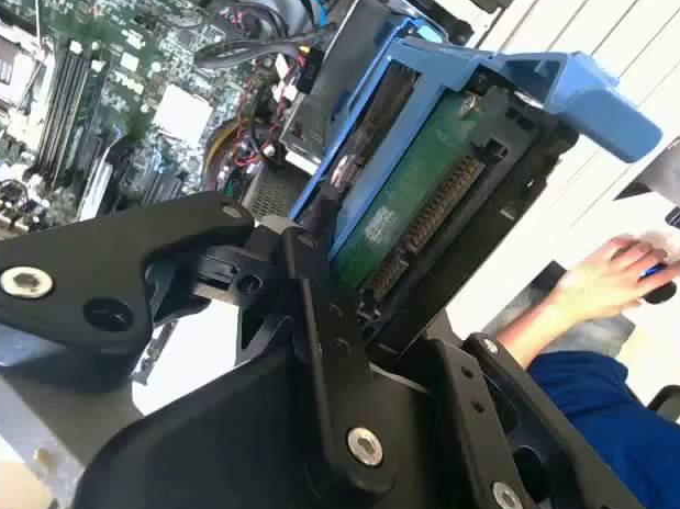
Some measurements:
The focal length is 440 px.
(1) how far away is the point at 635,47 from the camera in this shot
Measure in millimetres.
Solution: 402 mm
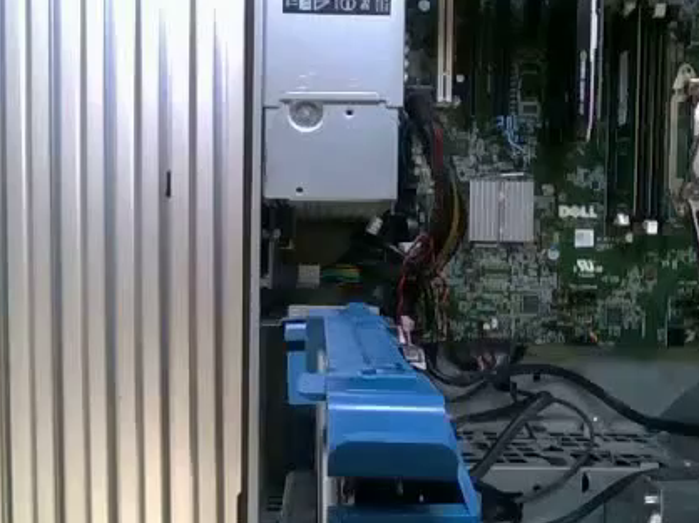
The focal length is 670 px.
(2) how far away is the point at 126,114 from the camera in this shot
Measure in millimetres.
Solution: 464 mm
